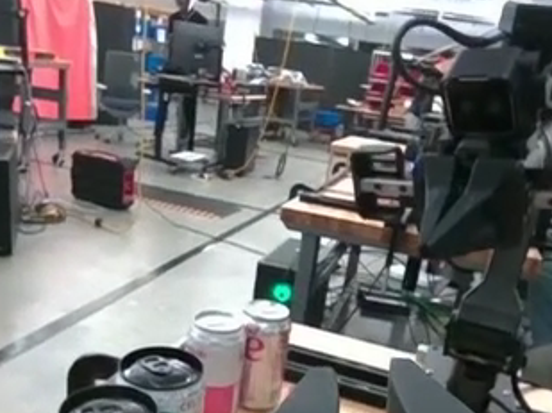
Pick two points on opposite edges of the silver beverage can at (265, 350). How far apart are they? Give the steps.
Actual size ≈ 13.4 cm
Edge pixels: (263, 409), (268, 300)
Size in pixels = √((268 - 263)² + (409 - 300)²) = 109 px
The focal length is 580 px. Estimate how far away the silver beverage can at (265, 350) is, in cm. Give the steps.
Depth = focal length · actual size / size in pixels = 580 · 13.4 / 109 = 71.3 cm
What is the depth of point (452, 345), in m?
0.696
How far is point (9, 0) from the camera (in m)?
4.250
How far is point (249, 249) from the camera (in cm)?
418.1
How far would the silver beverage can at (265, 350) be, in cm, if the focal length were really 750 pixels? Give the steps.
Depth = focal length · actual size / size in pixels = 750 · 13.4 / 109 = 92.2 cm
